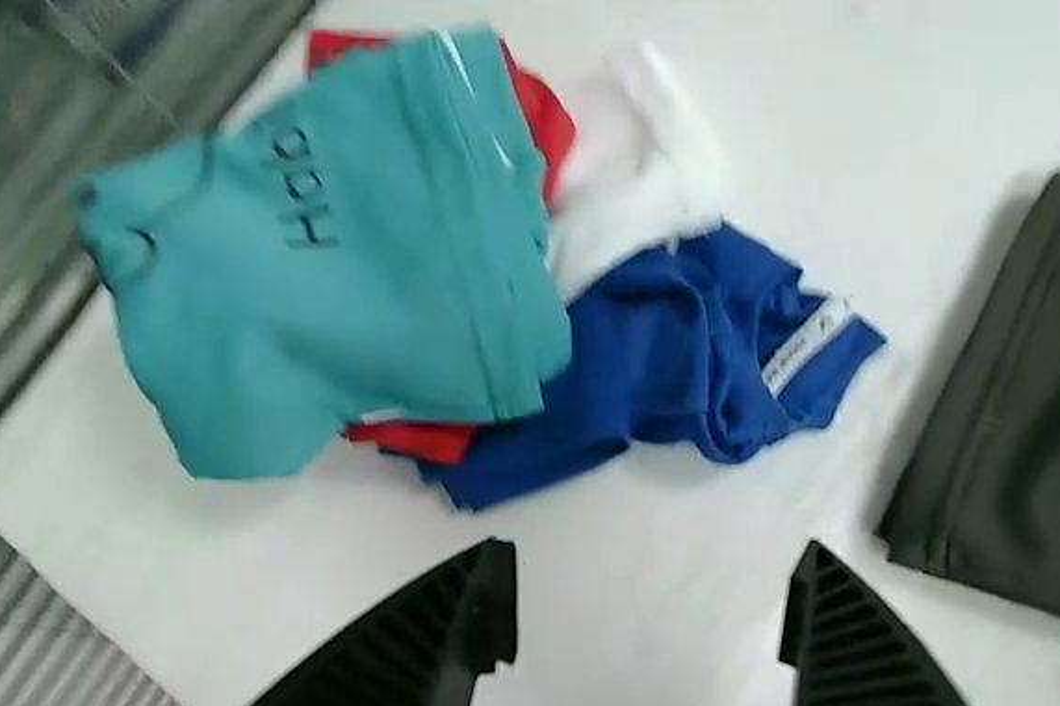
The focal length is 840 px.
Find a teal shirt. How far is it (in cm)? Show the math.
Position in the image: (331, 242)
Endpoints: (116, 317), (544, 206)
Apparent size = sqrt((544 - 116)^2 + (317 - 206)^2) = 442 px
Real size: about 16.3 cm
Depth = focal length * real size / apparent size = 840 * 16.3 / 442 = 31.0 cm
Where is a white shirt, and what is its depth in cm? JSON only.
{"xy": [641, 158], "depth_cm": 35.4}
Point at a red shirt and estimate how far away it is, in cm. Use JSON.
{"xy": [537, 116], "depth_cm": 35.9}
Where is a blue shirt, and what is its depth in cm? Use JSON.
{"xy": [665, 372], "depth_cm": 31.6}
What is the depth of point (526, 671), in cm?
32.5
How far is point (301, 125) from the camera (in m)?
0.31
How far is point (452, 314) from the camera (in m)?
0.31
